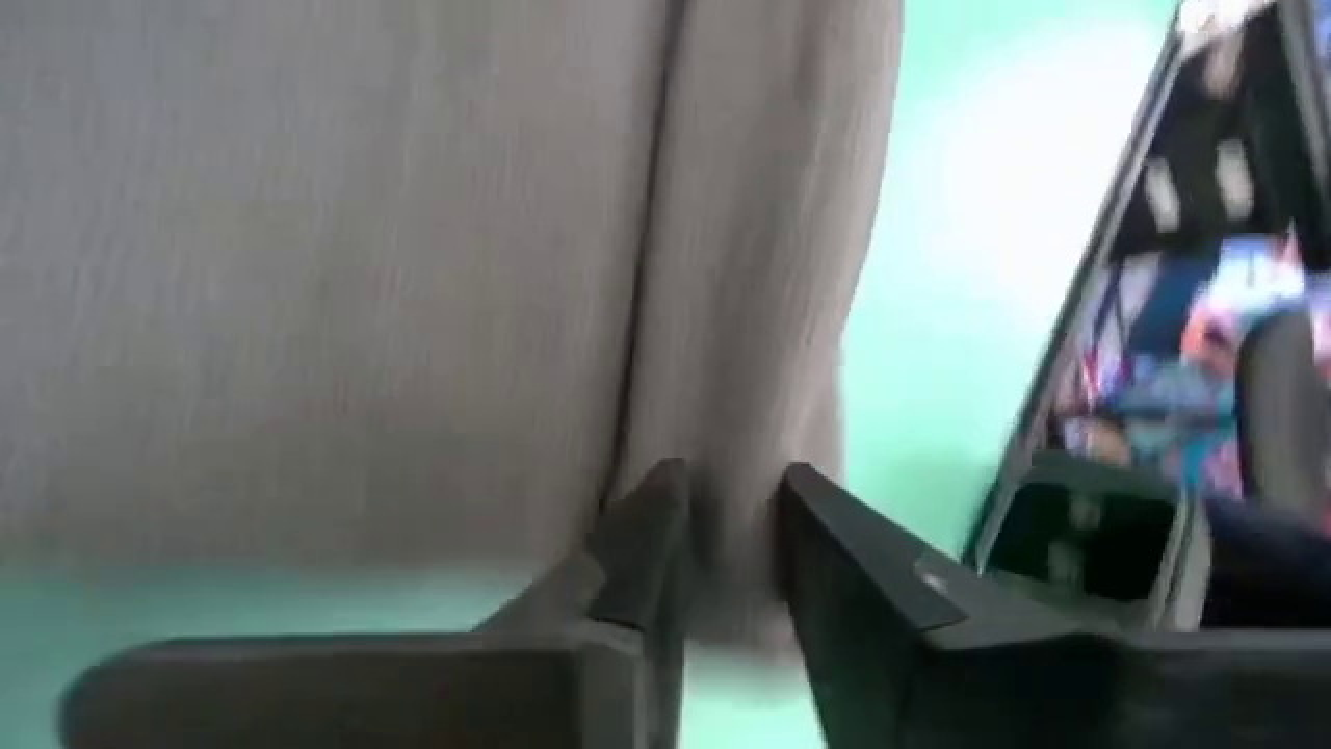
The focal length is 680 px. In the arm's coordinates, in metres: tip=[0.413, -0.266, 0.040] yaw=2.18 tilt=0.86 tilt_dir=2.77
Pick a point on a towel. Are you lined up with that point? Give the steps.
Towel: at (718, 531)
Where the gripper would land if lowered straight down: (618, 490)
Gap right in the image ≈ -0.009 m, ignoring height (the point only appears right of the landing spot because of the viewpoint)
Gap up in the image ≈ -0.003 m
Image right, in the arm's axes = (cos(yaw), sin(yaw)) = (cos(2.18), sin(2.18)) = (-0.572, 0.820)
Image up, in the arm's axes = (-sin(yaw), cos(yaw)) = (-0.820, -0.572)
Move = gap right * image right + gap up * image up = -0.009 * (-0.572, 0.820) + (-0.003) * (-0.820, -0.572) = (0.008, -0.006) m
Target = tip + move = (0.413, -0.266) + (0.008, -0.006) = (0.421, -0.272) m
Length of the move = sqrt(0.008^2 + (-0.006)^2) = 0.010 m
Lined up (within 0.02 m)? 0.010 < 0.02, so yes
